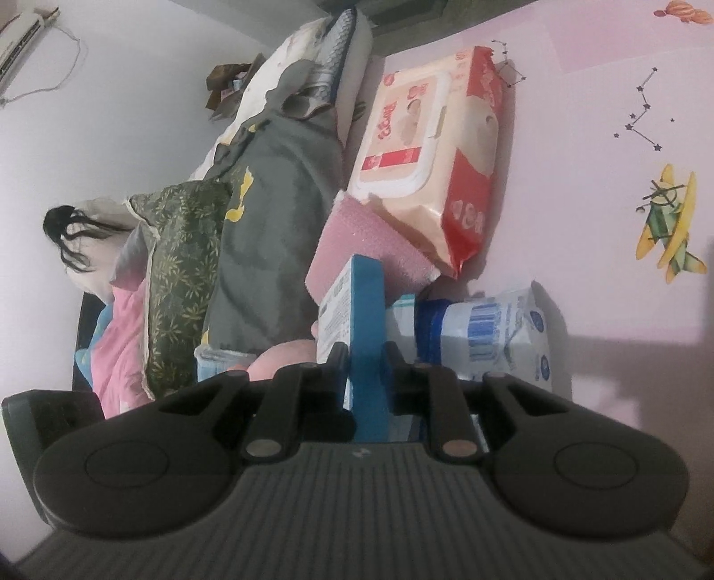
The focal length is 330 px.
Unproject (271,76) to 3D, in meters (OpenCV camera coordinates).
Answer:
(-0.143, -0.312, 0.441)

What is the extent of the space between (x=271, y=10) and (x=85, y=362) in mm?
2278

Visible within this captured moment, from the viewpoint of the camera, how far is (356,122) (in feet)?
1.116

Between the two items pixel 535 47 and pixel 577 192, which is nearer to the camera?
pixel 577 192

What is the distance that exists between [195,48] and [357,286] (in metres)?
2.667

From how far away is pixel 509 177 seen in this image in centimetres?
21.2

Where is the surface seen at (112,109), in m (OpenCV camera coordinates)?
(-1.811, -1.212, 1.669)

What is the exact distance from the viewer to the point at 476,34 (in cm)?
26.5

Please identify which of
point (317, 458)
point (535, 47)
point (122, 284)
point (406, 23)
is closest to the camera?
point (317, 458)

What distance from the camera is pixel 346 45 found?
13.00 inches

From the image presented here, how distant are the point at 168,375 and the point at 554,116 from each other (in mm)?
511

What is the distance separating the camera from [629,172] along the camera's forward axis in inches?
5.70

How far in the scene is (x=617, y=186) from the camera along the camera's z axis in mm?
151

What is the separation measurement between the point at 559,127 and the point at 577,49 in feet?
0.279

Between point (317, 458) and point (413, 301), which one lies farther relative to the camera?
point (413, 301)

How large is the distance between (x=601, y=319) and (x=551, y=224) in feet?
0.220

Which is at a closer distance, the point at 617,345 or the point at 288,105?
the point at 617,345

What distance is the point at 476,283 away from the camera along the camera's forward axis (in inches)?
8.46

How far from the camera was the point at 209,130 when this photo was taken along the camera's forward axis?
2.245m

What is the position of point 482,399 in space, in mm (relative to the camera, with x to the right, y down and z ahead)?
(32, 33, 82)

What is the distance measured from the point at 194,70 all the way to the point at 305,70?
256.1 centimetres

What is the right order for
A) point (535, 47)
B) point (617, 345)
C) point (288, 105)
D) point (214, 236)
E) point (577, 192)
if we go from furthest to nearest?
point (214, 236)
point (288, 105)
point (535, 47)
point (577, 192)
point (617, 345)

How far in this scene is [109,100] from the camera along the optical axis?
1.634 metres
